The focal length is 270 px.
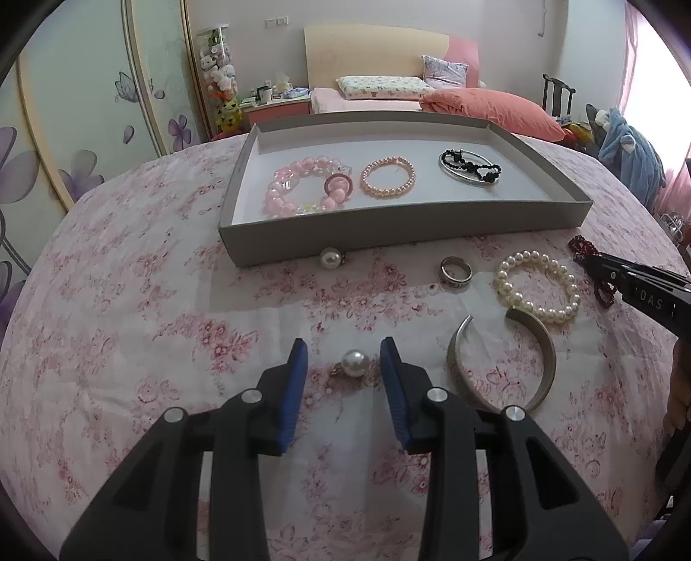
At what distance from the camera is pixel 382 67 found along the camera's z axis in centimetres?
157.2

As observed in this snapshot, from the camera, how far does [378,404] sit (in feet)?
0.366

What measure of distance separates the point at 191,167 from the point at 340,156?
194mm

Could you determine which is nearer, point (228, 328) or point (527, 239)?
point (228, 328)

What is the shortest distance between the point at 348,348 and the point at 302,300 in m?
0.039

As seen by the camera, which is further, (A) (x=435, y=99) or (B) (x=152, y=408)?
(A) (x=435, y=99)

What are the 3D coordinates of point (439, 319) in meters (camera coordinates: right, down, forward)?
(0.052, 0.021, 0.138)

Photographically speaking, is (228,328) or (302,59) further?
(302,59)

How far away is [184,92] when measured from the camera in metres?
1.252

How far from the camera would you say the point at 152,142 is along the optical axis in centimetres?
100.2

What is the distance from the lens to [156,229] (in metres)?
0.199

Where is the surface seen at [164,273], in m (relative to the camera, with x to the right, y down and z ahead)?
(-0.133, -0.006, 0.164)

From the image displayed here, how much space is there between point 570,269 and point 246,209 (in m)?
0.269

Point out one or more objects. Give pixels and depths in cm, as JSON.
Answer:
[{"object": "pearl earring", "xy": [355, 363], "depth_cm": 11.7}]

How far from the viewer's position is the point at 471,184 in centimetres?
22.6

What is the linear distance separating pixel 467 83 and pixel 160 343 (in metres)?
2.590

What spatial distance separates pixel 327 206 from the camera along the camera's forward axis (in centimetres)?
18.6

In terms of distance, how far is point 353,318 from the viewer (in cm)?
14.1
